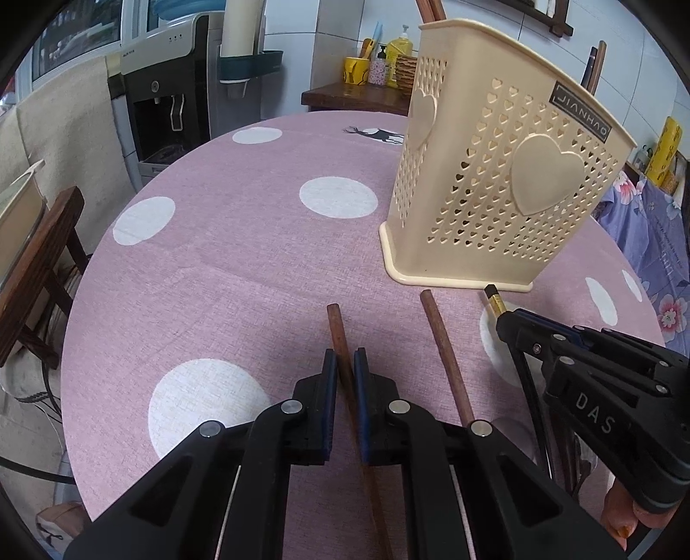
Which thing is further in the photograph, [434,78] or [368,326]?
[368,326]

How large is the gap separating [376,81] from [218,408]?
99.0 centimetres

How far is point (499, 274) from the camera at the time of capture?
0.548 feet

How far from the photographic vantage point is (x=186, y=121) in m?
0.459

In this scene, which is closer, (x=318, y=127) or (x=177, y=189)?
(x=177, y=189)

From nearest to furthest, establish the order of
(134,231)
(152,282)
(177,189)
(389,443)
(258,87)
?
(389,443)
(152,282)
(134,231)
(177,189)
(258,87)

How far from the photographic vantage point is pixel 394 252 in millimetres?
170

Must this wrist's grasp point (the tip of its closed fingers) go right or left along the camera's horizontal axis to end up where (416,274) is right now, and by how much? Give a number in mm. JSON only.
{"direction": "right", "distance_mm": 46}

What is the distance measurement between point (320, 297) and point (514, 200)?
124 mm

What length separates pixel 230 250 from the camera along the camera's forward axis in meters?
0.170

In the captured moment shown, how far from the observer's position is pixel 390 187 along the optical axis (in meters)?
0.245

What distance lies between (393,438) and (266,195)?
210mm

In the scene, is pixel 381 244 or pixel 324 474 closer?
pixel 324 474

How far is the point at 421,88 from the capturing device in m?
0.105

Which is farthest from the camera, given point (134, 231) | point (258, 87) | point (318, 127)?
point (258, 87)

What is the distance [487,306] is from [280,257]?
0.146m

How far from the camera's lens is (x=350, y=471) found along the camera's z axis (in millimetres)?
99

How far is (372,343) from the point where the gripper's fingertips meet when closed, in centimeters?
1.9

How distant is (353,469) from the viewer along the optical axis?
0.099m

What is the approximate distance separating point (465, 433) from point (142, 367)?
0.156 m

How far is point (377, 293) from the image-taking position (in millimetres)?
162

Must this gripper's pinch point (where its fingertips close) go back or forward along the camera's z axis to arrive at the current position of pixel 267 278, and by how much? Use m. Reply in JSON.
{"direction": "forward", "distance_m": 0.028}

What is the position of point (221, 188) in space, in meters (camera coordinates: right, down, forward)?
(-0.117, -0.096, 0.217)

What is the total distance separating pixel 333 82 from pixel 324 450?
938mm

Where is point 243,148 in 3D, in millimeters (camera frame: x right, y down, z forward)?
(-126, -174, 276)

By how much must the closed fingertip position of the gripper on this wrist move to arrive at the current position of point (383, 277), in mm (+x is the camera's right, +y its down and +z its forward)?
(25, -42, 40)

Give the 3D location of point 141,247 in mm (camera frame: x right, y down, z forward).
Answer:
(-163, -34, 163)
